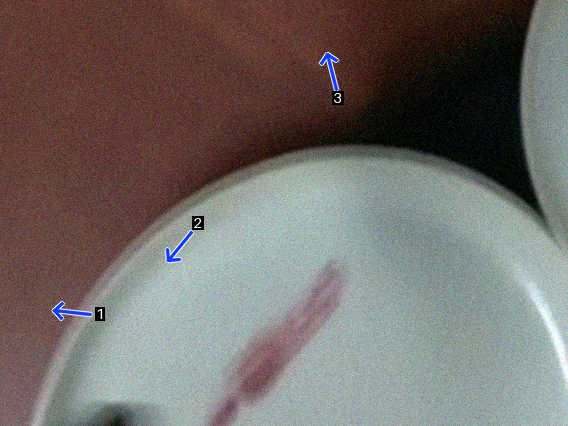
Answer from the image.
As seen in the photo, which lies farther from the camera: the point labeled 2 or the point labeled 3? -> The point labeled 3
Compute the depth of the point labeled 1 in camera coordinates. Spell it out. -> Thirty-one centimetres
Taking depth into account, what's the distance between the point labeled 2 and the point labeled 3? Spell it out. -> Nine centimetres
